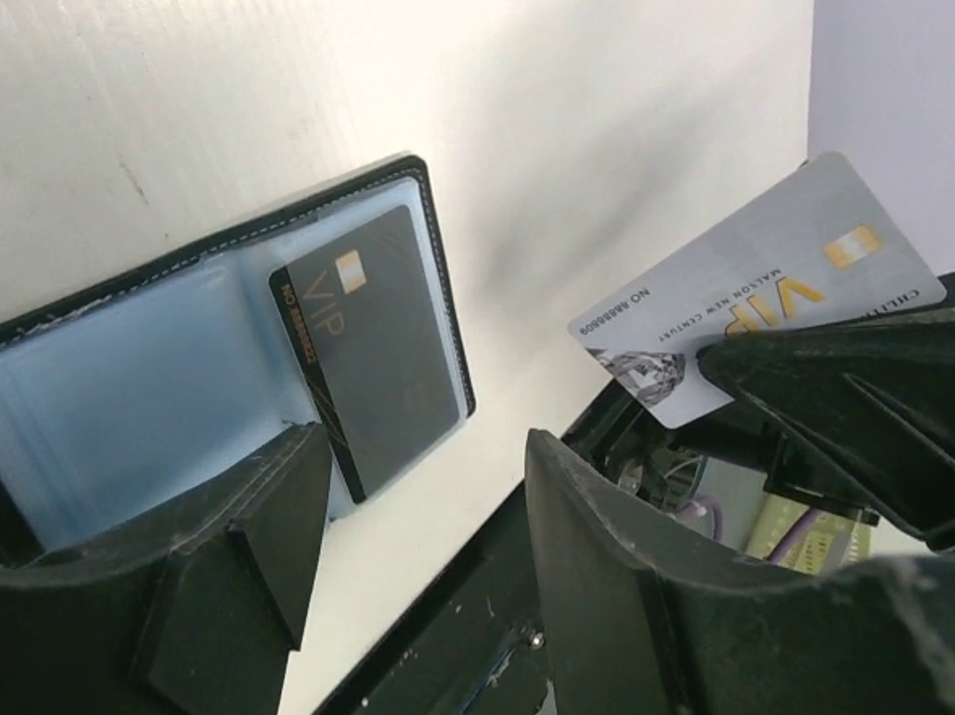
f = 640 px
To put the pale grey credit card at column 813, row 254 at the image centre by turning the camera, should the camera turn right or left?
right
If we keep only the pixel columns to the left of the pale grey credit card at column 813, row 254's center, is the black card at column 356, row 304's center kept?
yes
